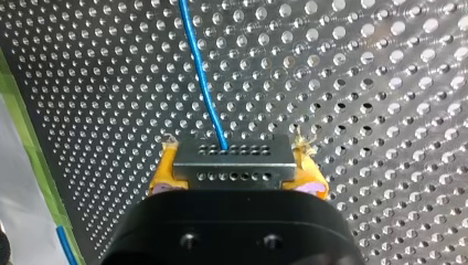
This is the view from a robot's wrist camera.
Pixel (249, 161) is 0.175 m above the work surface.
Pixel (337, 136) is 0.000 m above the work surface.
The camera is 0.265 m above the work surface.
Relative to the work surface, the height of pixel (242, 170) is 0.178 m.
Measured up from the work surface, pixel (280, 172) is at 0.174 m.
